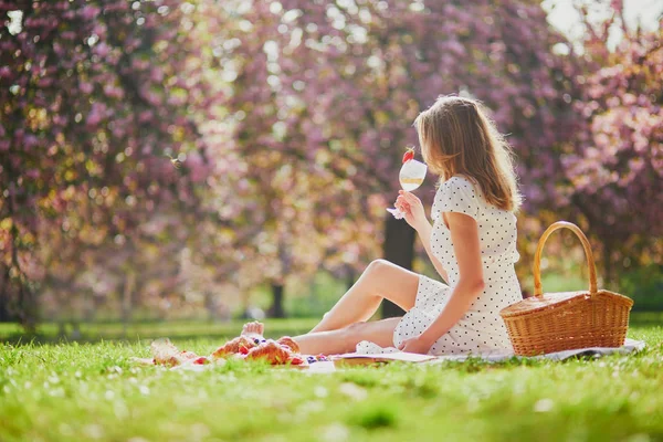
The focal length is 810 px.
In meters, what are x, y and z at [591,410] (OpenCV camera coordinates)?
(0.83, 0.60, 2.57)

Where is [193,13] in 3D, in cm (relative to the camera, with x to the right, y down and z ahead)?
(-177, -267, 1044)

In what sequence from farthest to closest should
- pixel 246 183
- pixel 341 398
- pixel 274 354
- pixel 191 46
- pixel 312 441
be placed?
pixel 246 183 → pixel 191 46 → pixel 274 354 → pixel 341 398 → pixel 312 441

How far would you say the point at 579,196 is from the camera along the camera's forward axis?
1132 centimetres

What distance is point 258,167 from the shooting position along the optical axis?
12523 mm

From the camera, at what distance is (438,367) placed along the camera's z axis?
3.65 m

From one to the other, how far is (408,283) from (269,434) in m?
2.63

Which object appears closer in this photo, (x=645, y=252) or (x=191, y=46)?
(x=191, y=46)

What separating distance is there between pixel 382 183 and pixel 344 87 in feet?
4.59

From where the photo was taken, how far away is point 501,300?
445 centimetres

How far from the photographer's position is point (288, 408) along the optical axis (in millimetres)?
2600

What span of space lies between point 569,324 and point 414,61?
6800mm

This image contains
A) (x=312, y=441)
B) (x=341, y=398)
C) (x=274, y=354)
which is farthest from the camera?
(x=274, y=354)

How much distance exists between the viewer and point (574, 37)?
37.2ft

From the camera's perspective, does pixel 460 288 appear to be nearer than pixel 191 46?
Yes

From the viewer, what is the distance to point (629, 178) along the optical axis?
35.4ft

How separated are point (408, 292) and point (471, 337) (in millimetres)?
531

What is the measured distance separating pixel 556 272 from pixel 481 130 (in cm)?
1755

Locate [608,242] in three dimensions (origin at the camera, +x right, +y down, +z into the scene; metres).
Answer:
(3.97, 0.31, 11.62)

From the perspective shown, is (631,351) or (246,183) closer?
(631,351)

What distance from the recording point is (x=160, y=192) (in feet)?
33.3

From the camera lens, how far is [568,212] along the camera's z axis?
1138 centimetres

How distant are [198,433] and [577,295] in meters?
2.59
